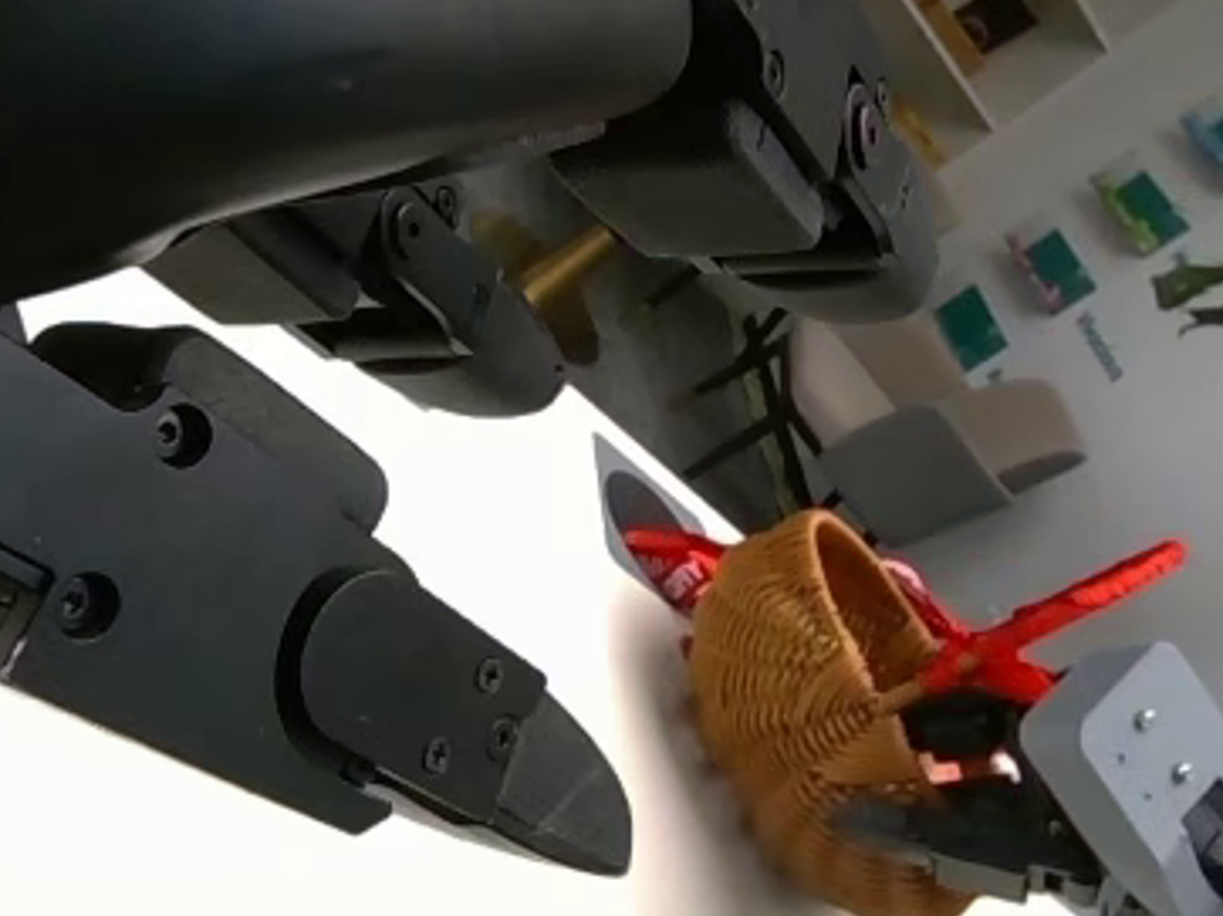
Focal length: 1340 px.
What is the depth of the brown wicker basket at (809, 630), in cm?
58.1
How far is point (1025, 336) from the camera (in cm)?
356.6
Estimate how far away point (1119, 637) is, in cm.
296.3
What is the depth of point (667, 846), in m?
0.522
